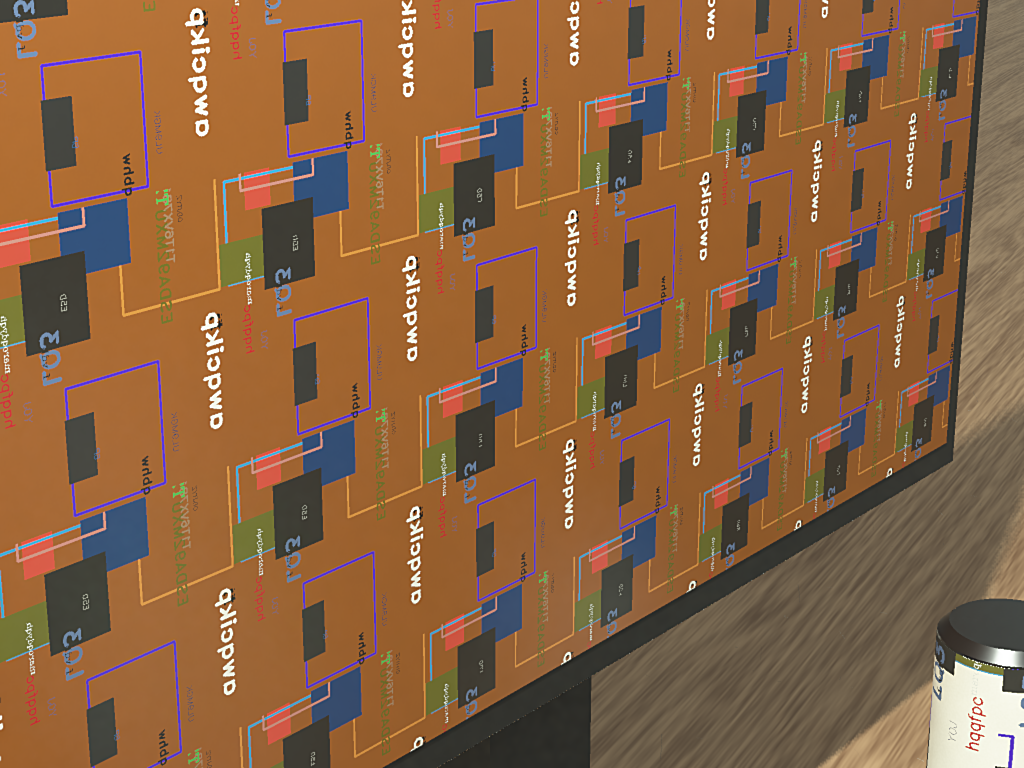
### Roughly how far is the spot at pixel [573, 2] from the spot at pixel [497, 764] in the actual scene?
9.6 inches

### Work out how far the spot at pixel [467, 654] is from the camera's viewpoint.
22.7 inches

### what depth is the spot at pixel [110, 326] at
17.3 inches

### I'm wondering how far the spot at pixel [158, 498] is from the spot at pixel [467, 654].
5.7 inches

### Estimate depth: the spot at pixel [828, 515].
29.4 inches

